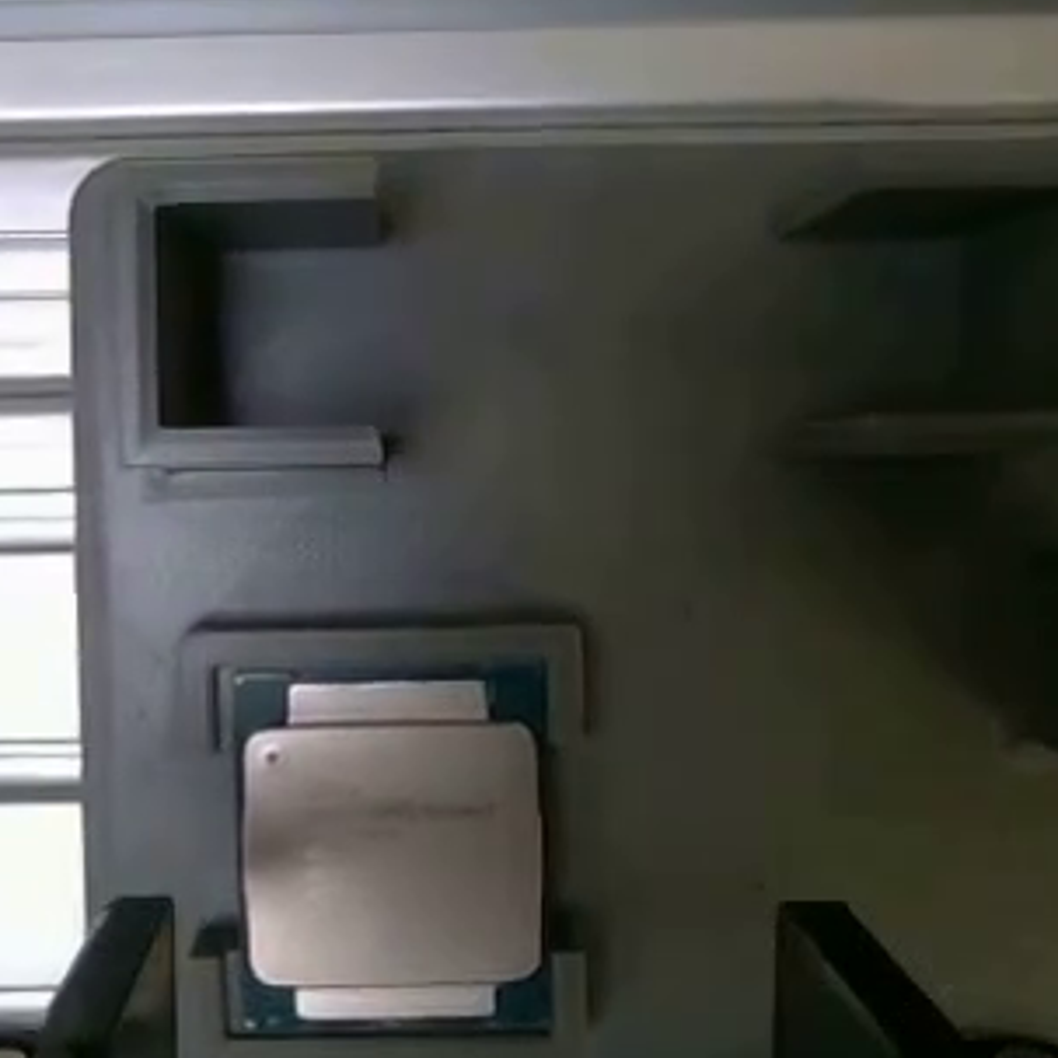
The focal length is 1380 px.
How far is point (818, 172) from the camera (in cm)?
20.4
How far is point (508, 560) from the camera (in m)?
0.206
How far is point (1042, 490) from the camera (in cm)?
20.4
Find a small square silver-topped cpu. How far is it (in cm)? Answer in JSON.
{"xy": [392, 839], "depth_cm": 19.2}
